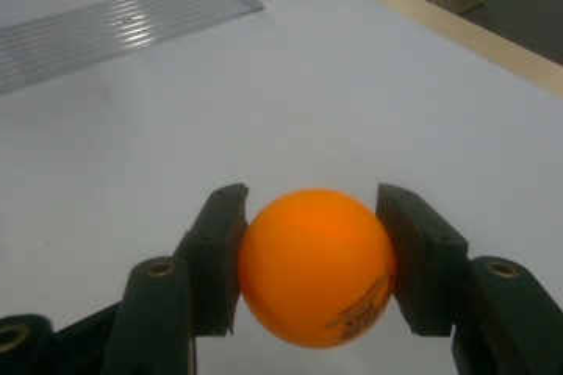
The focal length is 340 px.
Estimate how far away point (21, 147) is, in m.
0.217
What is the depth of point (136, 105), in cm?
24.6
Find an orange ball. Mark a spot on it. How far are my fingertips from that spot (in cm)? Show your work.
Where the fingertips would meet: pixel (307, 207), depth ≈ 11.2 cm
Orange ball: pixel (316, 267), depth ≈ 7.0 cm
Ahead = object depth - fingertip depth = 7.0 - 11.2 = -4.2 cm
Right of the fingertips ≈ -0.1 cm
Down from the fingertips ≈ 1.0 cm
Total distance = √(ahead² + right² + down²) = √((-4.2)² + (-0.1)² + 1.0²) = 4.3 cm
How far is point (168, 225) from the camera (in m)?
0.189
